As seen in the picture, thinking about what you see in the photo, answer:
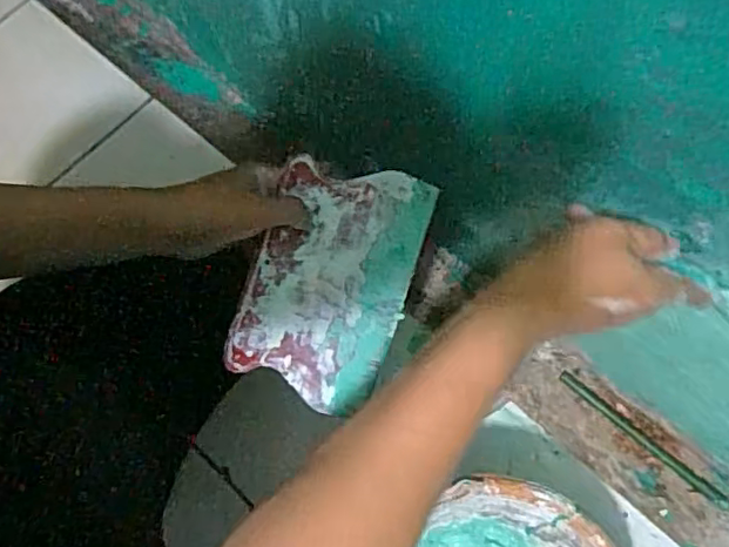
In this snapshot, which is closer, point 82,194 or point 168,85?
point 82,194

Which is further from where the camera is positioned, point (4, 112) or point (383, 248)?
point (4, 112)

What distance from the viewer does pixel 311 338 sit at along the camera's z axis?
0.564 meters

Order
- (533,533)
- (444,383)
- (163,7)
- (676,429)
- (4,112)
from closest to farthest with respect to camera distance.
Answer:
(444,383), (533,533), (676,429), (163,7), (4,112)

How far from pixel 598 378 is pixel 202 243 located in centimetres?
51.7

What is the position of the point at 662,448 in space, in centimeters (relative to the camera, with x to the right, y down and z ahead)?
(33.7, 19.9, 78.9)

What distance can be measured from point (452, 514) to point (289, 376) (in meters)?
0.233

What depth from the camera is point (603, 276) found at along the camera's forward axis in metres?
0.388

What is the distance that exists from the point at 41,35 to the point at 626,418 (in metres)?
1.048

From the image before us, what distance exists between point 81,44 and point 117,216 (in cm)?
71.9

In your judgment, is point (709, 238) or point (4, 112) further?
point (4, 112)

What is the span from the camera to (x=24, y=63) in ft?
3.544

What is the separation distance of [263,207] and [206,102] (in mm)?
550

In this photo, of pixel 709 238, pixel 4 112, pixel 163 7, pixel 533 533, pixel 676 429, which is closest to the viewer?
pixel 709 238

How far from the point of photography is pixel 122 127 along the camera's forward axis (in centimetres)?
98.6

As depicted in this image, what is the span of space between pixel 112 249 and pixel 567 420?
21.88 inches

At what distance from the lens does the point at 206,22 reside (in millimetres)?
918

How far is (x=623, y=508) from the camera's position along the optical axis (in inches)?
30.36

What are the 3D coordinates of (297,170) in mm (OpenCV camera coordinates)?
(-54, -82, 539)

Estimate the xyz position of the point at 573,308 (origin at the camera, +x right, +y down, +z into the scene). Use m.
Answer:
(0.115, 0.019, 0.383)

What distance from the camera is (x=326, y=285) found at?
56.5 centimetres

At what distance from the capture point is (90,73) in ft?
3.413

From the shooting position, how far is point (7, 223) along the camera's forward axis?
471 millimetres
